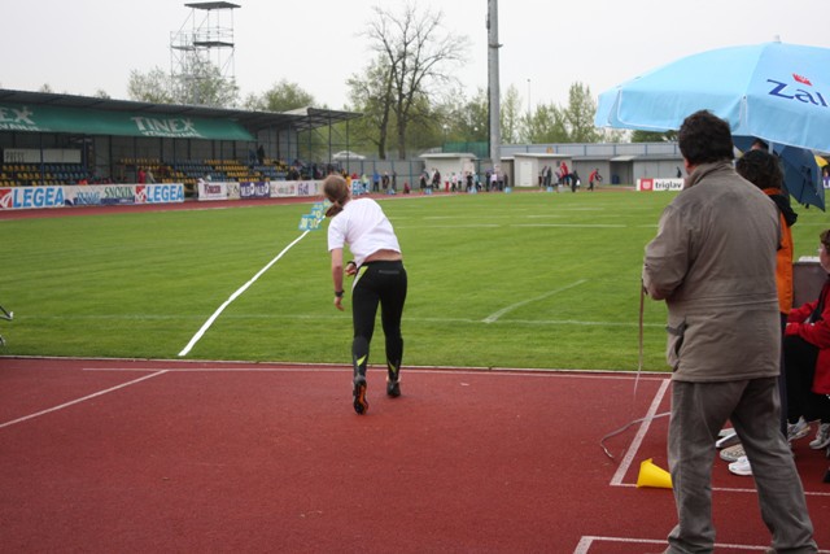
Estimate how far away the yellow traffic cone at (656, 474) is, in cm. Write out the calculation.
Edge pixels: (636, 479), (671, 479)
True size ≈ 20.9 cm
Apparent size = 671 - 636 = 35 px
Focal length ≈ 1060 px
Depth = focal length * true size / apparent size = 1060 * 20.9 / 35 = 633.0 cm
